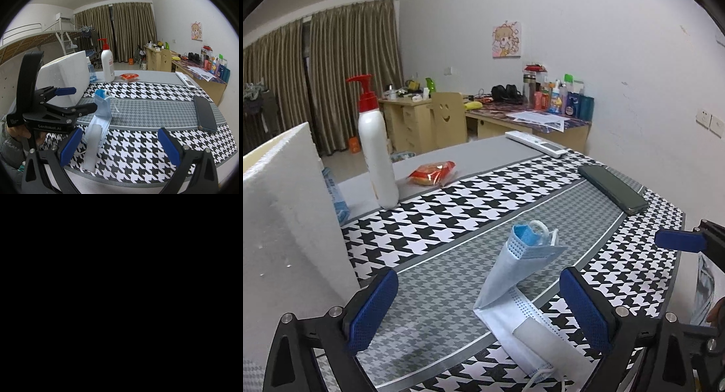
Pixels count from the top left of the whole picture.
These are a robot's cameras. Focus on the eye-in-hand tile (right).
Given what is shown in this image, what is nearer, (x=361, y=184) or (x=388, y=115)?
(x=361, y=184)

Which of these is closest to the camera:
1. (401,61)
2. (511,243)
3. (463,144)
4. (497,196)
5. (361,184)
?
(511,243)

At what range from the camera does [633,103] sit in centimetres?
75.3

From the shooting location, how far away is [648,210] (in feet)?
0.941

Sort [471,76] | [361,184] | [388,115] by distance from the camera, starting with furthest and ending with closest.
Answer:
[388,115]
[471,76]
[361,184]

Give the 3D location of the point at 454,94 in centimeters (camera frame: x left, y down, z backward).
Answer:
(15.1, -52.7, -94.0)

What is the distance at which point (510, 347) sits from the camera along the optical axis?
0.122 metres

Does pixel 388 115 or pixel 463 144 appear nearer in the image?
pixel 463 144

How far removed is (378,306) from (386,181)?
0.210 meters

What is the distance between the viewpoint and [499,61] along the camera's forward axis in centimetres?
132.8

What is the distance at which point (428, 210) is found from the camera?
0.903ft

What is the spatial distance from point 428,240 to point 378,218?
9.2 cm

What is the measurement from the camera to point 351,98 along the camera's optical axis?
2530mm

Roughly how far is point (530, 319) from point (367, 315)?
12.4cm

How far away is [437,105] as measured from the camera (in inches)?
43.83

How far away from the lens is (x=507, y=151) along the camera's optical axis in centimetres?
46.5

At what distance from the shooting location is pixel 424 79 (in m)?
2.328

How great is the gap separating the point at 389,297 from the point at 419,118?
1.700 meters

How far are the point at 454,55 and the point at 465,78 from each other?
1.097 feet

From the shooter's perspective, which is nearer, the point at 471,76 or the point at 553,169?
the point at 553,169

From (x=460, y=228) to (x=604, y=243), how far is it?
0.619 ft

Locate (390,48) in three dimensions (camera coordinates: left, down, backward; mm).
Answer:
(1550, -2568, -2486)

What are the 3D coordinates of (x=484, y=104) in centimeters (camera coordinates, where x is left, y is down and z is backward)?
(-0.7, -55.4, -113.5)
